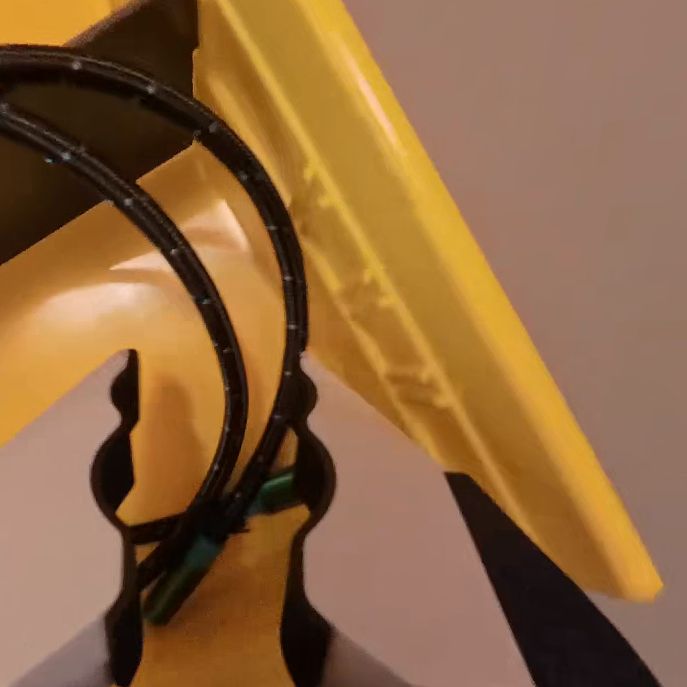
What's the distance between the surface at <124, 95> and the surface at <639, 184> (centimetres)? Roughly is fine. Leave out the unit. 17
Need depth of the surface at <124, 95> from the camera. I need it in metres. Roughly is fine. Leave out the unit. 0.11
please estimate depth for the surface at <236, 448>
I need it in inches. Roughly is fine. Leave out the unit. 6
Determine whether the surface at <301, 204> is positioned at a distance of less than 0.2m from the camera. Yes
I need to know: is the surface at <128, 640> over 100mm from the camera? No
